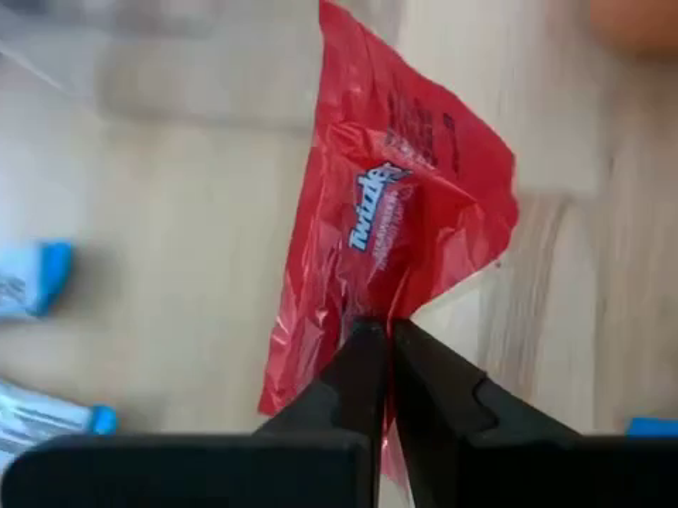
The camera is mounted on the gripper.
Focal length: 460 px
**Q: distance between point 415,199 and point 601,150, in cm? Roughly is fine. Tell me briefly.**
Estimated: 13 cm.

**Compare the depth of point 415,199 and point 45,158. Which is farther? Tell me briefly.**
Point 45,158 is more distant.

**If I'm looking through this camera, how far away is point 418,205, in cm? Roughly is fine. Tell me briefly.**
It's about 10 cm away.

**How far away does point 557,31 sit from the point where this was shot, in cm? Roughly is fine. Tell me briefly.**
That's 20 cm.

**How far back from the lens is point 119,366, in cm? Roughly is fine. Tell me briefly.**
Estimated at 18 cm.

